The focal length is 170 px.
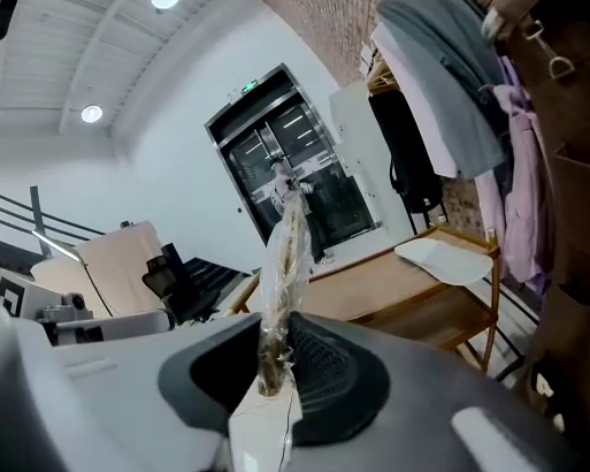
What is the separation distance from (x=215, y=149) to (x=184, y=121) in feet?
3.74

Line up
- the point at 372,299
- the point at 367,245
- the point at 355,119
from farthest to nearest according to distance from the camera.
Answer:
the point at 367,245 > the point at 355,119 > the point at 372,299

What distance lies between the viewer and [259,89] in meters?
2.52

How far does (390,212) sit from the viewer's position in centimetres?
179.6

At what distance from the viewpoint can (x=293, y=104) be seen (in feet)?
8.56

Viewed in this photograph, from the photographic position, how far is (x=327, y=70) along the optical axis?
217.2 centimetres

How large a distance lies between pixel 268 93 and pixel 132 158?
430.2 centimetres

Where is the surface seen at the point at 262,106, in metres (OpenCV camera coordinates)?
(-0.555, -2.376, 2.686)

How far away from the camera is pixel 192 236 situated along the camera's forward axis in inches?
146.54

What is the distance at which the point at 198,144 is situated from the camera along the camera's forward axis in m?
3.02

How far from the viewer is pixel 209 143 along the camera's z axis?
2970mm

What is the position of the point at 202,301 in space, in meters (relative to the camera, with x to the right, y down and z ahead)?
(-1.067, 0.779, 1.823)

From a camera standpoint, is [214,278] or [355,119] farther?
[214,278]

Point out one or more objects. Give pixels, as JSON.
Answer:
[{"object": "held slipper", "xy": [284, 269]}]

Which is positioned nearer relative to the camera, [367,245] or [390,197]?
[390,197]

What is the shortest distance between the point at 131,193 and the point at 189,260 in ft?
8.52

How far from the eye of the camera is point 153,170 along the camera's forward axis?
3.45m

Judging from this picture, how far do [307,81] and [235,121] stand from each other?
154.5 centimetres
